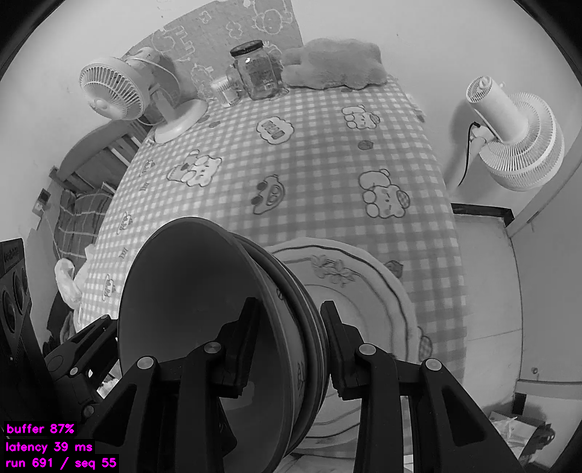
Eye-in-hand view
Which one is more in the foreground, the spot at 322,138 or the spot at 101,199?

spot at 322,138

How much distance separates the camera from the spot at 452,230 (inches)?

8.9

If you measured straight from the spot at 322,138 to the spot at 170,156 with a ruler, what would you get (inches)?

13.5

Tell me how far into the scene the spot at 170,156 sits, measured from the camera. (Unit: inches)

17.0

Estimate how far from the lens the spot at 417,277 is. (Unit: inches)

8.7

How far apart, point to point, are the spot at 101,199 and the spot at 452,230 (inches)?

51.2

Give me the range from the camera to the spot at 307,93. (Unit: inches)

15.6

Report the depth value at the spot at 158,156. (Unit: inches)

17.8

